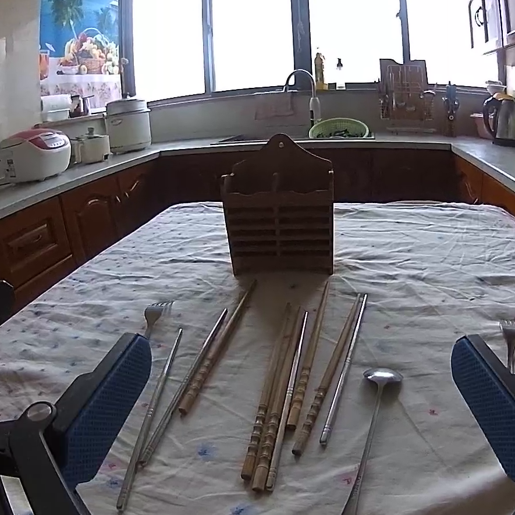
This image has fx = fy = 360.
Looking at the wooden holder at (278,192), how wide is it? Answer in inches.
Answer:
About 6 in.
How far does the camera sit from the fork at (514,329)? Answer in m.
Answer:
About 0.31 m.
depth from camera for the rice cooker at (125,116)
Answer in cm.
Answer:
About 173 cm.
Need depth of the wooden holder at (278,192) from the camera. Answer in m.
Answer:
About 0.46 m.
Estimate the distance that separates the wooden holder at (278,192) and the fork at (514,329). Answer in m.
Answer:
About 0.33 m.
